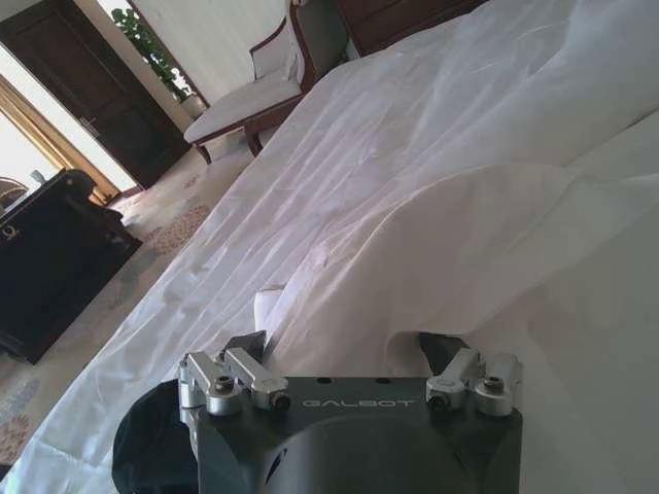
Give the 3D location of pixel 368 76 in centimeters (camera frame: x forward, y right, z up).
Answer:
(123.5, 13.2, 53.3)

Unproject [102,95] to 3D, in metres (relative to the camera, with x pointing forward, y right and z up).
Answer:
(4.366, -2.429, 1.694)

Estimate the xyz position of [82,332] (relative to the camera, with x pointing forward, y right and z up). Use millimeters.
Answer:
(2685, -1624, -556)

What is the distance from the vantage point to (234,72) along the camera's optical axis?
3.99 meters

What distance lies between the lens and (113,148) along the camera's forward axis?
14.477 feet

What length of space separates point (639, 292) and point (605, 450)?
0.504 ft

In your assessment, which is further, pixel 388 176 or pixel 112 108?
pixel 112 108

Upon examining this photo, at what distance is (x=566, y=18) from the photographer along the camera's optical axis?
85.1 centimetres

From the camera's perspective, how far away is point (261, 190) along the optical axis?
3.457 ft

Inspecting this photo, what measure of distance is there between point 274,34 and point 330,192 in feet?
10.56

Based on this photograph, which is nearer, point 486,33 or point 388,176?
point 388,176

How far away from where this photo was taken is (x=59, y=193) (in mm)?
3033

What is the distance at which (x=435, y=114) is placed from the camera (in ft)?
2.76

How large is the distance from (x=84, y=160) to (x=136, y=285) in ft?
8.73

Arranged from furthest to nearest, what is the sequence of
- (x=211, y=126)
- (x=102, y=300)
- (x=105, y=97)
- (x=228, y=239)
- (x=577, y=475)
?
(x=105, y=97), (x=211, y=126), (x=102, y=300), (x=228, y=239), (x=577, y=475)

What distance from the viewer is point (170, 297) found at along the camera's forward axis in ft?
2.81

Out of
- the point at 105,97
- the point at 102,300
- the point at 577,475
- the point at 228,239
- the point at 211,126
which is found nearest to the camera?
the point at 577,475

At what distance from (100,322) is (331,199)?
2.44 meters

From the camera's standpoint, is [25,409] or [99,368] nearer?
[99,368]

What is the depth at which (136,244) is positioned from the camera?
3315 mm

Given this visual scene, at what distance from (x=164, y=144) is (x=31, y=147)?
1362mm

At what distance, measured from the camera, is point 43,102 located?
13.722ft

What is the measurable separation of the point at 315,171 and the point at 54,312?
2.88 meters
